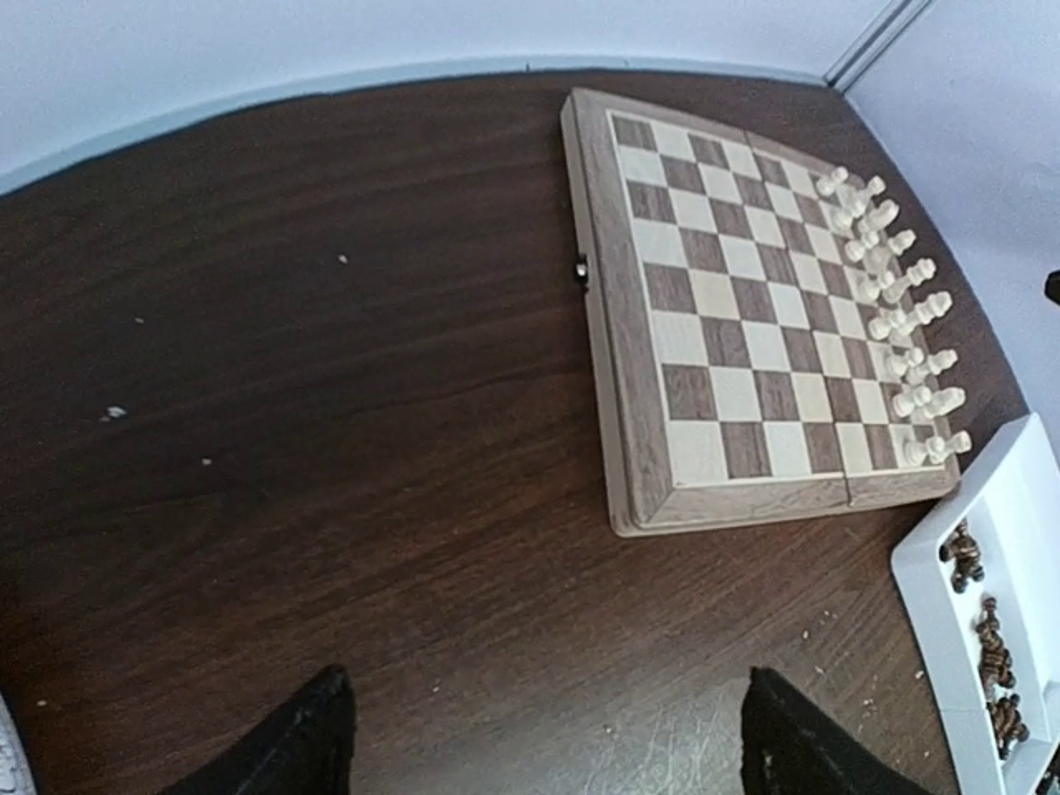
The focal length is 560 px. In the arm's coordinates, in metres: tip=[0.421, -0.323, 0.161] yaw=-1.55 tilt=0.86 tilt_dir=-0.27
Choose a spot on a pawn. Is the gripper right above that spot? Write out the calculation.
Pawn: at (911, 398)
Going straight down, the gripper lands at: (443, 658)
Offset right in the picture ≈ 0.289 m
Offset up in the picture ≈ 0.145 m
Picture right, in the arm's axes = (cos(yaw), sin(yaw)) = (cos(-1.55), sin(-1.55)) = (0.021, -1.000)
Picture up, in the arm's axes = (-sin(yaw), cos(yaw)) = (1.000, 0.021)
Move = offset right · picture right + offset up · picture up = 0.289 · (0.021, -1.000) + 0.145 · (1.000, 0.021) = (0.151, -0.286) m
New position = tip + move = (0.421, -0.323) + (0.151, -0.286) = (0.572, -0.609) m
Distance to move = √(0.151² + (-0.286)²) = 0.323 m
Lined up (within 0.02 m)? 0.323 ≥ 0.02, so no
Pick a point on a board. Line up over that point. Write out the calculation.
Board: at (746, 381)
Going straight down, the gripper lands at: (443, 658)
Offset right in the picture ≈ 0.151 m
Offset up in the picture ≈ 0.141 m
Picture right, in the arm's axes = (cos(yaw), sin(yaw)) = (cos(-1.55), sin(-1.55)) = (0.021, -1.000)
Picture up, in the arm's axes = (-sin(yaw), cos(yaw)) = (1.000, 0.021)
Move = offset right · picture right + offset up · picture up = 0.151 · (0.021, -1.000) + 0.141 · (1.000, 0.021) = (0.144, -0.148) m
New position = tip + move = (0.421, -0.323) + (0.144, -0.148) = (0.565, -0.471) m
Distance to move = √(0.144² + (-0.148)²) = 0.206 m
Lined up already (within 0.02 m)? 0.206 ≥ 0.02, so no
